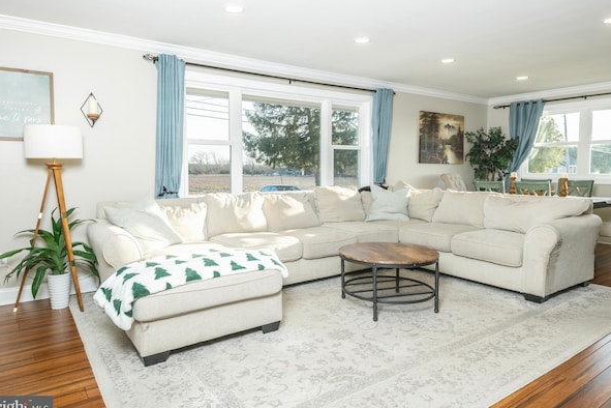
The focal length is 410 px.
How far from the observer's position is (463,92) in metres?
6.74

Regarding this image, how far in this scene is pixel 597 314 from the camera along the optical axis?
3061mm

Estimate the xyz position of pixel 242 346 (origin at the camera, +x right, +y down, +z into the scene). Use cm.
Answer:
(-39, 89, 255)

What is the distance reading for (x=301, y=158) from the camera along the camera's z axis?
540 cm

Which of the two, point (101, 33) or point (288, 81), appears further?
point (288, 81)

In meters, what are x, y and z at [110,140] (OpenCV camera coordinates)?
(-1.87, -0.61, 3.90)

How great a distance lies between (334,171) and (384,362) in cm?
368

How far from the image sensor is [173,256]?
2741 millimetres

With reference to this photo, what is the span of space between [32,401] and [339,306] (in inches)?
80.0

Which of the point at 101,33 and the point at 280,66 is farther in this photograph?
the point at 280,66

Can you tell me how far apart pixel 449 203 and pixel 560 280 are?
144 cm

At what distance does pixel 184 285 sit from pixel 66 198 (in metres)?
2.08

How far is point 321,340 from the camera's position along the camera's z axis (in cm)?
262

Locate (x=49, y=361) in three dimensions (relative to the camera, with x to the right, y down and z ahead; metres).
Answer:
(-1.50, 0.92, 2.40)

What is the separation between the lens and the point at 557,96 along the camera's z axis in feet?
21.1

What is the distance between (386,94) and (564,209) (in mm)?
3029

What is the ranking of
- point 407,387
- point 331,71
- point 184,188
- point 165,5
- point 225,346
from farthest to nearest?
point 331,71 → point 184,188 → point 165,5 → point 225,346 → point 407,387

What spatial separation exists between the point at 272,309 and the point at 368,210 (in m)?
2.52

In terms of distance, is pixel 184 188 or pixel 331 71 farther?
pixel 331 71

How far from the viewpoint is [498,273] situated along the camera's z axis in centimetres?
353

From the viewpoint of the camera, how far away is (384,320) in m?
2.95

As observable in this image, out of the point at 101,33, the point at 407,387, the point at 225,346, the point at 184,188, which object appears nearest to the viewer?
the point at 407,387

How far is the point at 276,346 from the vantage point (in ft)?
8.31
